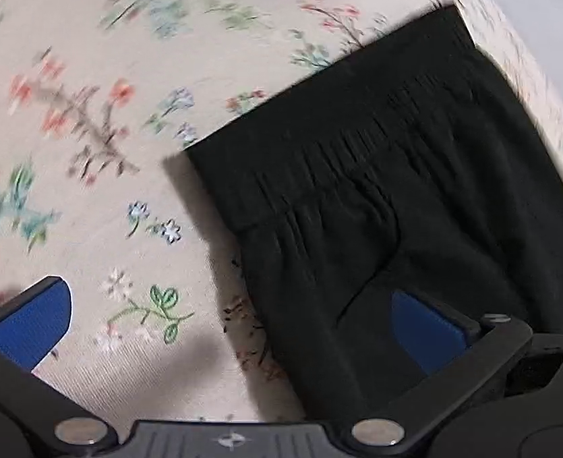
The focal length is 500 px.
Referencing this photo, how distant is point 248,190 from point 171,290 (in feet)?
0.164

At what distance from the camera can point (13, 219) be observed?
5.97 inches

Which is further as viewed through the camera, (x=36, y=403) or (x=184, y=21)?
(x=184, y=21)

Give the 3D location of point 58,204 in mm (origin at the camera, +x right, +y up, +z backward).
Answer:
(-77, 8, -164)

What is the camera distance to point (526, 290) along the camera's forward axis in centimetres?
29.6

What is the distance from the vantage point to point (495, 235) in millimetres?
294

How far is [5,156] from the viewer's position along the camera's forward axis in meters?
0.152

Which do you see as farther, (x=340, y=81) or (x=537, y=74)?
(x=537, y=74)

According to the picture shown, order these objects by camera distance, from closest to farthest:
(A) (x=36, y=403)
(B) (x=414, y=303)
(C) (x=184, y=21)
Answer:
(A) (x=36, y=403) < (B) (x=414, y=303) < (C) (x=184, y=21)

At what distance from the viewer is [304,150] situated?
0.223m

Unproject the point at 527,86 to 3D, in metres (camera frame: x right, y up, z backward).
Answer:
(0.252, 0.136, -0.453)

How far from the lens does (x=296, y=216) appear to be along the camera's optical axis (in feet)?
0.688

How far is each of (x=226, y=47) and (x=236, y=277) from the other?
0.111m

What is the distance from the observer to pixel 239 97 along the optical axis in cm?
22.8

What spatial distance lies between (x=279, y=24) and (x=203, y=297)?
0.514 feet

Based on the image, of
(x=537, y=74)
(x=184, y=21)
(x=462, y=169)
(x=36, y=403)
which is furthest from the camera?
(x=537, y=74)

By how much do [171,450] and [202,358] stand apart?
0.125 metres

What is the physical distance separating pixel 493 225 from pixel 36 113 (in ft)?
0.852

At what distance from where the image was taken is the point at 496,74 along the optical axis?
13.96 inches

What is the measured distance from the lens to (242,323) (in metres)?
0.197

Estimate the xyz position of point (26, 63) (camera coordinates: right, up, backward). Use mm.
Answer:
(-93, 60, -162)

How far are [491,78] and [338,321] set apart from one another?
9.53 inches

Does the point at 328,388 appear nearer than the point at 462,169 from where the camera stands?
Yes
